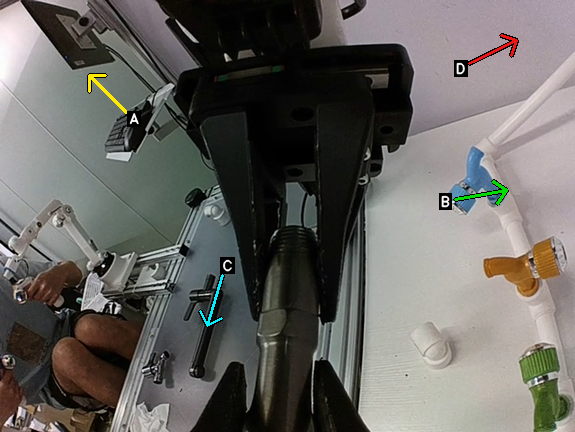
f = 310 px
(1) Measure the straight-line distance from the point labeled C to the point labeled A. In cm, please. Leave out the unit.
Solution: 123.1
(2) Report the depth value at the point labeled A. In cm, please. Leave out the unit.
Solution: 111.0
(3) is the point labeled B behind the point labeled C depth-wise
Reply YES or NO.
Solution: NO
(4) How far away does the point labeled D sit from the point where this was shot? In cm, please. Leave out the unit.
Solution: 43.2
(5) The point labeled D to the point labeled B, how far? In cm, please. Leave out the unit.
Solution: 36.6
